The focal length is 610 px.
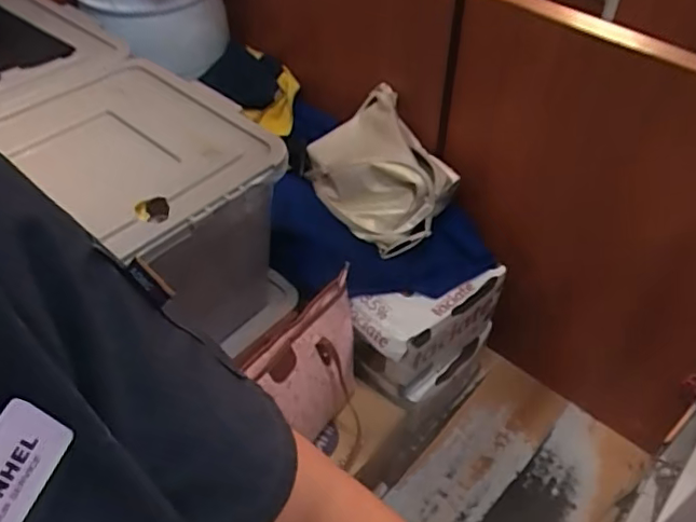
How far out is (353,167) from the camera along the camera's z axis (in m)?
1.191

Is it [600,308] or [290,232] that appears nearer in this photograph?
[290,232]

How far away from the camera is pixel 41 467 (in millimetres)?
203

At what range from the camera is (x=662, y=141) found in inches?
42.98

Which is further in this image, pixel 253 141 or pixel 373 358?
pixel 373 358

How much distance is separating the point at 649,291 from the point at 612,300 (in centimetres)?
9.0

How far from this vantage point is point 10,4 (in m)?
1.249

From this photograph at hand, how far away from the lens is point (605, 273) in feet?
4.484

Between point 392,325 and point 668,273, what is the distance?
60.8 centimetres

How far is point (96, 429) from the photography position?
21.6 cm

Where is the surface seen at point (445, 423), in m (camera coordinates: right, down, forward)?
(0.229, 0.382, 1.429)

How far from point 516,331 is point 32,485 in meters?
1.407

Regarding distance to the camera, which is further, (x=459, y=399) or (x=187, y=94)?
(x=459, y=399)

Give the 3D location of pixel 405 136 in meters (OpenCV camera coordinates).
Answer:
(0.117, -0.253, 1.237)

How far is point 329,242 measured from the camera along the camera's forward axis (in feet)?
3.924

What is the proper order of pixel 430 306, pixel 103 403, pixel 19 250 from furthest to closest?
pixel 430 306 → pixel 103 403 → pixel 19 250

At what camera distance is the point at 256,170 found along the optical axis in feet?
3.103

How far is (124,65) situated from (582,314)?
112.2 cm

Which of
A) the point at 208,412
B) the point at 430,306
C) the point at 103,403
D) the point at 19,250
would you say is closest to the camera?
the point at 19,250

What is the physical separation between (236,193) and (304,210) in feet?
1.002

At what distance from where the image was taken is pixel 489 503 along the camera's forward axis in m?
1.299

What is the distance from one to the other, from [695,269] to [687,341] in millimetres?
178

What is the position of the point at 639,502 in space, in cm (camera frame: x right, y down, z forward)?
(61.6, 51.0, 126.3)
